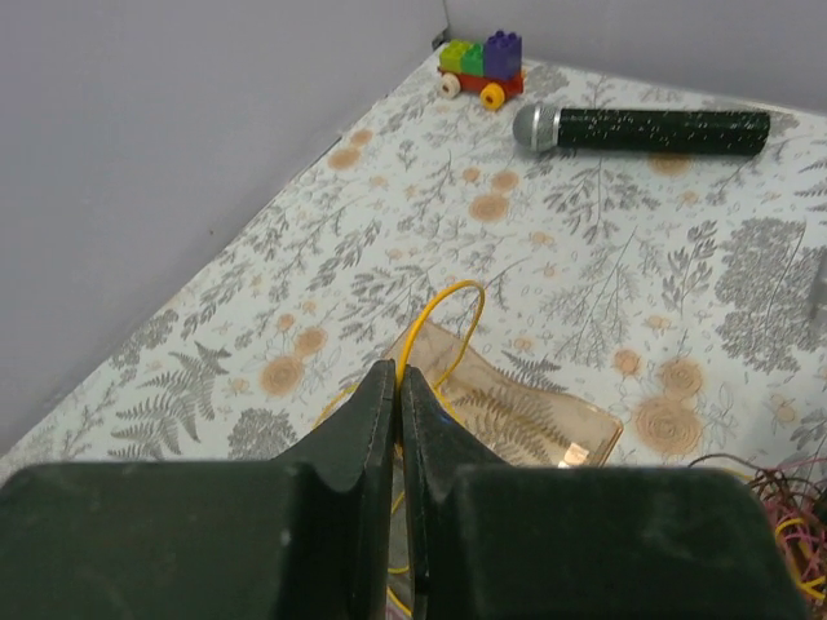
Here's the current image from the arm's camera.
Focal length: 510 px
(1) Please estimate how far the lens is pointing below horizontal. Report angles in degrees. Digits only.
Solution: 54
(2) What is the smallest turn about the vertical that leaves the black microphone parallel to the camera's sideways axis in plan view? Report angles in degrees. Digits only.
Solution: 13
